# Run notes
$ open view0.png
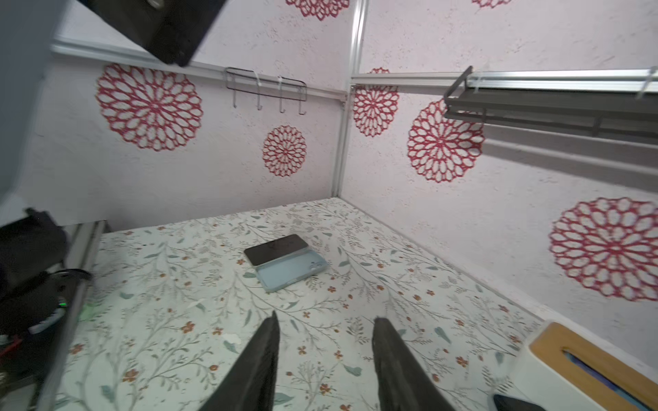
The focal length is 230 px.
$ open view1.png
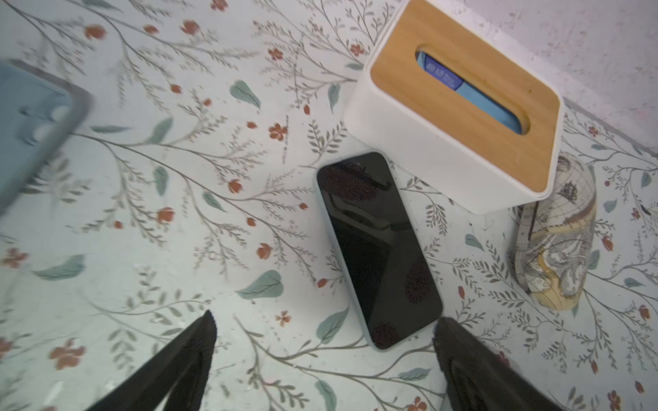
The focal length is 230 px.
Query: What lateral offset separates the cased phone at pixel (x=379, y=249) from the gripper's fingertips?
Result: 1.8 inches to the right.
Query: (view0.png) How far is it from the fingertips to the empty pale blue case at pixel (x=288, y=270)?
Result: Looks like 16.6 inches.
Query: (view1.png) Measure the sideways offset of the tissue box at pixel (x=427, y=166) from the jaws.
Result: That's 3.7 inches to the right.
